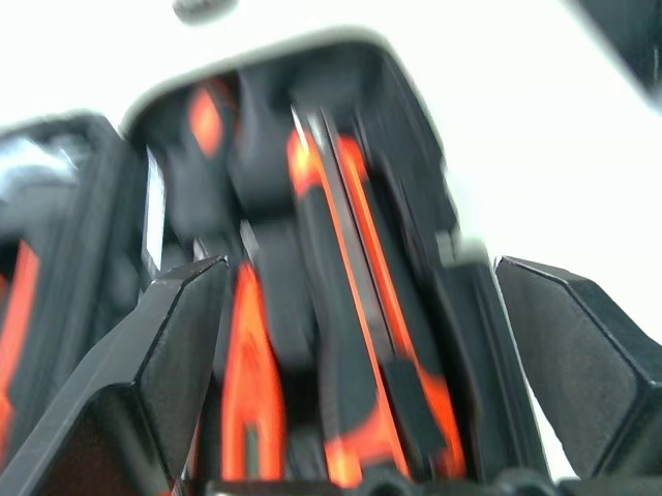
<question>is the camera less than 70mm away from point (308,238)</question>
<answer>No</answer>
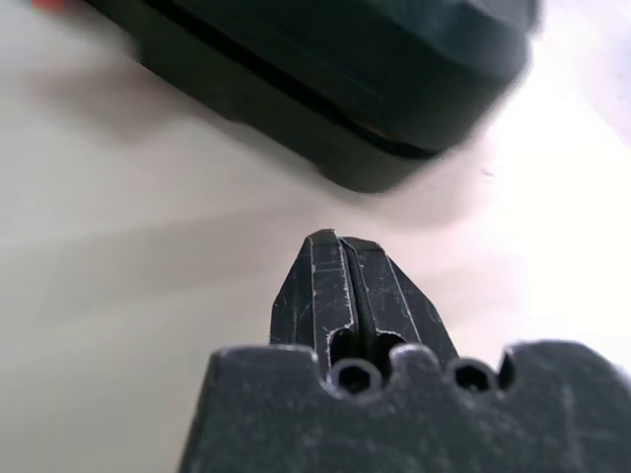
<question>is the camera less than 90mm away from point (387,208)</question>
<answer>No</answer>
